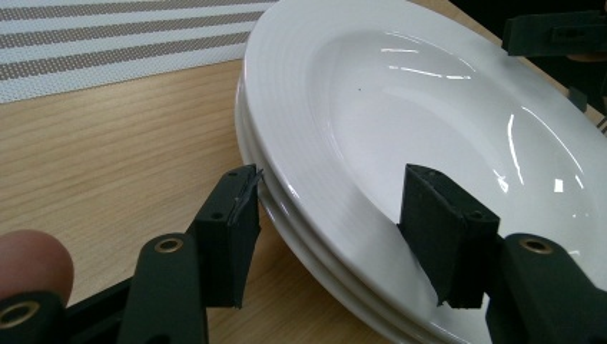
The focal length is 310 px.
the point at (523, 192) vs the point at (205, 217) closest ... the point at (205, 217)
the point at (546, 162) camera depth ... 184 millimetres
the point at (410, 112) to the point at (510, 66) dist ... 83 millimetres
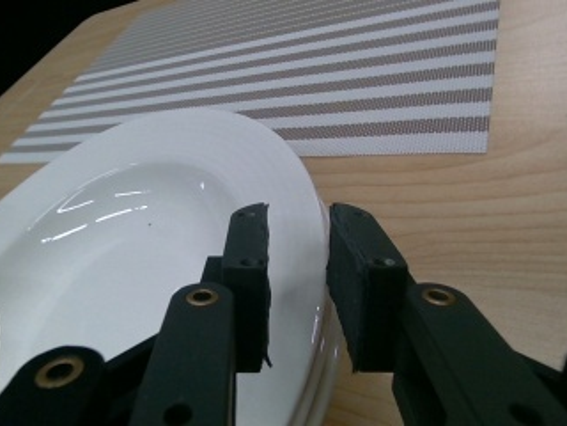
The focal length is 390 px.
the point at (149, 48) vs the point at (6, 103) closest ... the point at (149, 48)
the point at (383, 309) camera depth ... 74 millimetres
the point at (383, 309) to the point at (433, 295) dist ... 9 millimetres
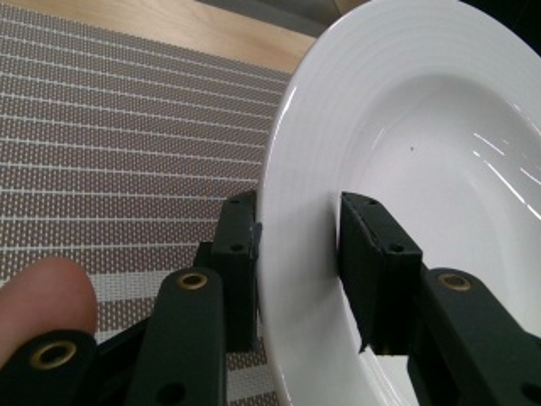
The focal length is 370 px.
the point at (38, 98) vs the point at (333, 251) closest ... the point at (333, 251)
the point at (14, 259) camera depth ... 136 millimetres
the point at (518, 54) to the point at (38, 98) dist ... 228 millimetres
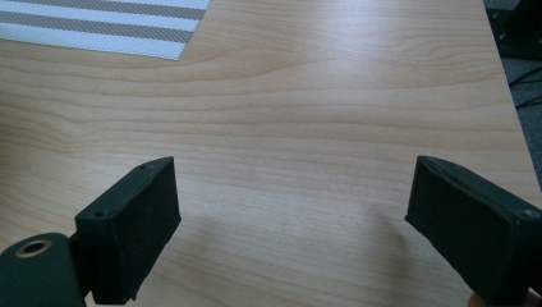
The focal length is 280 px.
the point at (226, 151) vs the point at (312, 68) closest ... the point at (226, 151)
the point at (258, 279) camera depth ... 100 millimetres
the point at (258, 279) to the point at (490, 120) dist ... 129 millimetres
